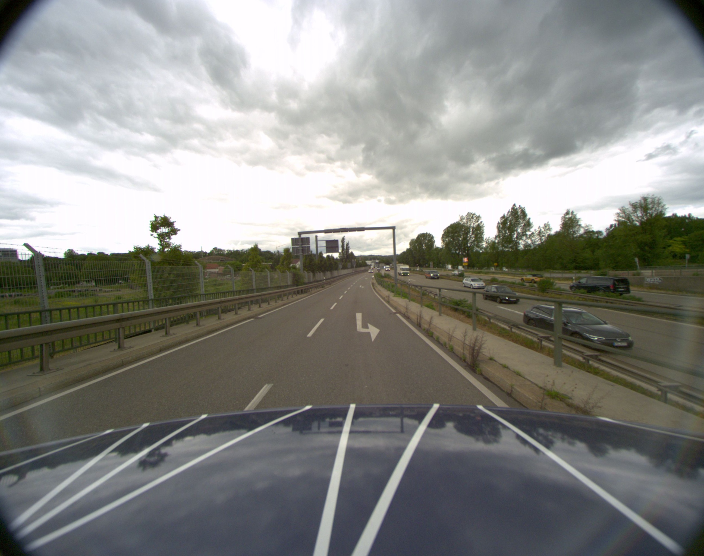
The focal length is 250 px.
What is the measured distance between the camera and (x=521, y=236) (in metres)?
68.3

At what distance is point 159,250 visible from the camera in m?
10.2

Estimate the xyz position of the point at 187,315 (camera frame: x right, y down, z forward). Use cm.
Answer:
(-504, 107, 752)

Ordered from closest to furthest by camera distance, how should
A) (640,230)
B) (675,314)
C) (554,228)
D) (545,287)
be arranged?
(675,314), (545,287), (640,230), (554,228)

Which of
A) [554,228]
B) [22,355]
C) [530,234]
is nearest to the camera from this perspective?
[22,355]

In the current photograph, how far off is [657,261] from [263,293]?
68.8 m

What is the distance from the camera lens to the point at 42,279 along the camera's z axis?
4.87m

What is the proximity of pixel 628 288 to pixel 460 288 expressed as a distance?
15732 millimetres

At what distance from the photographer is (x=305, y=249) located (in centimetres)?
2971

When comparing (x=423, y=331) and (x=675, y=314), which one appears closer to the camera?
(x=423, y=331)

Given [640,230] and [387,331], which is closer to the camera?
[387,331]

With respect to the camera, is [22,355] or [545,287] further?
[545,287]

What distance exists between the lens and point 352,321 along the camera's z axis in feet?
31.3

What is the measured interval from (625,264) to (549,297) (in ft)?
140

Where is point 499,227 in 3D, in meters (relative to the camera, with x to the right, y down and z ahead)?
(46.55, -17.06, 78.96)

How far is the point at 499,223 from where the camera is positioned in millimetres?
79224

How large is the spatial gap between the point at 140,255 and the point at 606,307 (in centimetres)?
2903

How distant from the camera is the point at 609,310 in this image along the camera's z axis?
725 inches

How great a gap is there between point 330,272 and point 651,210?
53.3 meters

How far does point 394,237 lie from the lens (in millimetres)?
28776

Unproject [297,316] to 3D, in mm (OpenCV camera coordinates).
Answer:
(-2575, 1667, 11377)

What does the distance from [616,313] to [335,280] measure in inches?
1447

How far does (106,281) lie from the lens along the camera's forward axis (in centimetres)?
615
